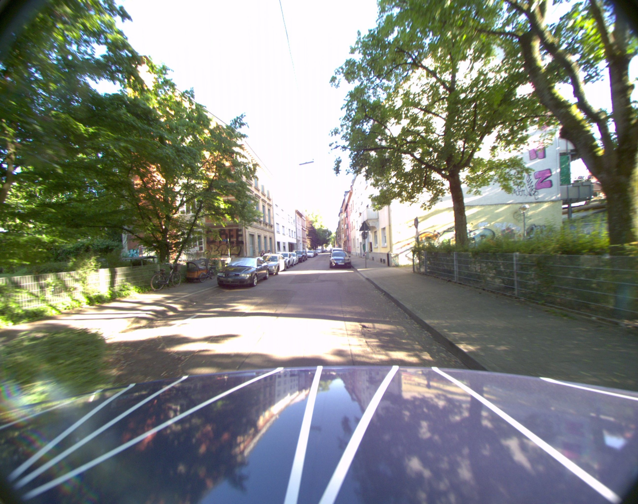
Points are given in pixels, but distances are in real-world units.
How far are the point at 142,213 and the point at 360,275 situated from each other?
13.3m

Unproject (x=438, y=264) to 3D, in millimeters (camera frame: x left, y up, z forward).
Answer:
(-4732, -391, 8992)

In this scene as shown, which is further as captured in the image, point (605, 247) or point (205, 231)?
point (205, 231)

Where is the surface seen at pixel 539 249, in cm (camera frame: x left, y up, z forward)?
(-538, 13, 548)

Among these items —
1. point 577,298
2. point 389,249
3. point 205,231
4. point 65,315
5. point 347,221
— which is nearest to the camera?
point 577,298

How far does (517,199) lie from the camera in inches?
595

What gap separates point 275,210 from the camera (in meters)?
31.5

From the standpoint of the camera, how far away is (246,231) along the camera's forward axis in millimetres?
20394

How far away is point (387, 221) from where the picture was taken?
1695cm

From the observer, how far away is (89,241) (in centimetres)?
790

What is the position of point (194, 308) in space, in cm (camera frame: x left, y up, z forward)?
(430, -185, 765)

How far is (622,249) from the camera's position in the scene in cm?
374

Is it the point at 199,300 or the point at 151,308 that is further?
the point at 199,300

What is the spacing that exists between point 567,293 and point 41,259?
47.9ft

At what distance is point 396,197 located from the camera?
35.6 ft

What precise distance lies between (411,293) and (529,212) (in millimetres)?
13883

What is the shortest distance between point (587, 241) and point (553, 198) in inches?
606

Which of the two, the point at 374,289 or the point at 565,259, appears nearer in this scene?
the point at 565,259

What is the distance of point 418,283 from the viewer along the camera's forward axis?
9.27 metres

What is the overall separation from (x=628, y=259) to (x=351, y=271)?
13439 millimetres

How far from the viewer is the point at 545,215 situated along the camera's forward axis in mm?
14958

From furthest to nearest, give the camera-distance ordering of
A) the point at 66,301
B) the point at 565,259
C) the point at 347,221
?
the point at 347,221, the point at 66,301, the point at 565,259

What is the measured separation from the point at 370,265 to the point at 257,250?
38.5 feet
